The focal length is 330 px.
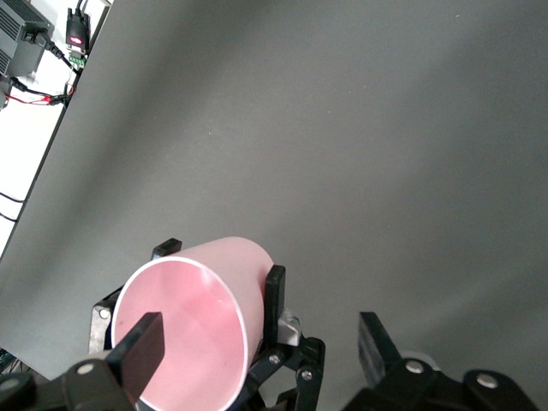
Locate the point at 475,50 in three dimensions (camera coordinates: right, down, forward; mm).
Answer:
(267, -210, 439)

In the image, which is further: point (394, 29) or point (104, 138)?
point (104, 138)

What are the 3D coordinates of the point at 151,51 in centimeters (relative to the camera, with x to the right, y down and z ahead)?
(-20.4, -25.3, 53.7)

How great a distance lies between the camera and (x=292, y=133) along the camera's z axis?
54.5 centimetres

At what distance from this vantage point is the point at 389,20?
0.446 meters

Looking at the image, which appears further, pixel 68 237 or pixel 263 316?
pixel 68 237

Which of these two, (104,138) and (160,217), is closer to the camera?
(104,138)

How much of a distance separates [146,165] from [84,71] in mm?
192

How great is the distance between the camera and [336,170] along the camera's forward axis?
55.6cm

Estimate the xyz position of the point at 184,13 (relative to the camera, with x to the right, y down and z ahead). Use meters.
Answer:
(-0.140, -0.295, 0.500)

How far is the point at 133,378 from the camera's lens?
4.77 inches

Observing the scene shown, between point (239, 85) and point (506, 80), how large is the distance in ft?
1.254

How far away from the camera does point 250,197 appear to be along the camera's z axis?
2.019 ft

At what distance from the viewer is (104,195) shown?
0.693 m

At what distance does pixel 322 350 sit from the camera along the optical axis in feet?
0.622

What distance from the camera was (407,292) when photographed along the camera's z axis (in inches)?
24.77

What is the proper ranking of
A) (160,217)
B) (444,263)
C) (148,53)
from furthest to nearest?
(160,217) > (444,263) > (148,53)

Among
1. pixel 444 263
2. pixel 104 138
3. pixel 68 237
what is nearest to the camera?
pixel 444 263

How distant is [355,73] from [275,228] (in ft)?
0.996

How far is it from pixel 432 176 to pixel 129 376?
0.518 meters

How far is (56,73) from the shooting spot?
1.955 ft

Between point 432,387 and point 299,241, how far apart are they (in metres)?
0.537

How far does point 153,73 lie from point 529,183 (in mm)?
621
